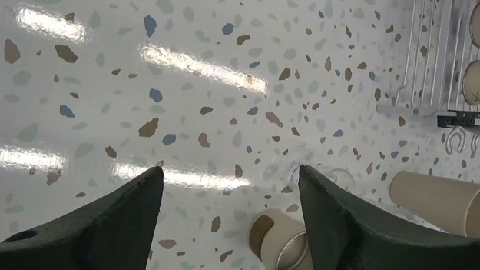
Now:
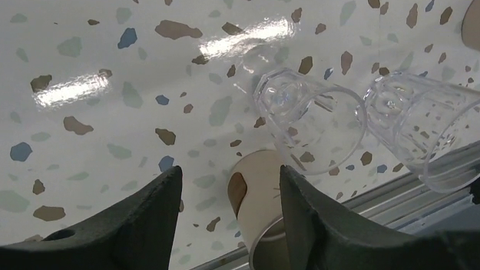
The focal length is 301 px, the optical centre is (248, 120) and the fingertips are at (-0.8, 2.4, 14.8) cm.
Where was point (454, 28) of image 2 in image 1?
[386, 185]
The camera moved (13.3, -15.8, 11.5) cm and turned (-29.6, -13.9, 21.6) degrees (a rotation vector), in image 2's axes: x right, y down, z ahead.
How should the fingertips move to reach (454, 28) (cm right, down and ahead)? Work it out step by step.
Match in image 1: (386, 185)
Lens distortion: small
Corrected for the turn = (386, 185) rotated by (29.6, 13.9, -21.6) degrees = (489, -63)
Disparity in y = -63 - 28 = -91 px
Pixels from centre = -63 - 120 = -183 px
Depth = (focal length × move down - pixels from centre × move ahead) / disparity = (301 × (-15.8) - (-183) × 11.5) / (-91) = (-4755.8 - (-2104.5)) / (-91) = -2651.3 / (-91) = 29.1 cm
Right of the camera ≈ 20.2 cm
Down from the camera ≈ -9.1 cm
Offset = (right, down, depth) - fingertips = (20.2, -9.1, 29.1) - (-0.8, 2.4, 14.8) = (21.0, -11.5, 14.3) cm
Between the fingers? no
